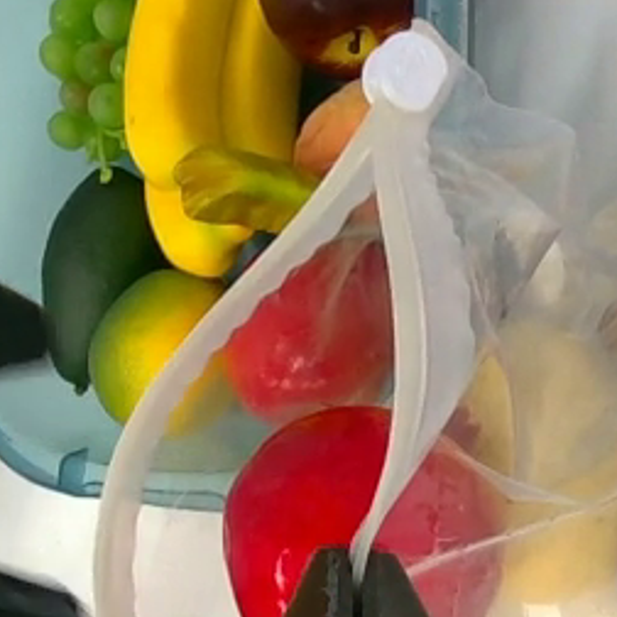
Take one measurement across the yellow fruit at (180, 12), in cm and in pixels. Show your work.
Actual span ≈ 3.5 cm
Opposite edges: (138, 6), (228, 19)
Apparent span = √((228 - 138)² + (19 - 6)²) = 91 px
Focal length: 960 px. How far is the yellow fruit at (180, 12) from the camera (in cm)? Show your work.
Distance from the camera = focal length · actual span / apparent span = 960 · 3.5 / 91 = 36.9 cm
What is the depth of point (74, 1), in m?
0.417
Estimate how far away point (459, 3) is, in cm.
31.5
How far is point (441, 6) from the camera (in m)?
0.311
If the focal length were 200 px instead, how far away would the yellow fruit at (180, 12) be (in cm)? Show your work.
Distance from the camera = focal length · actual span / apparent span = 200 · 3.5 / 91 = 7.7 cm
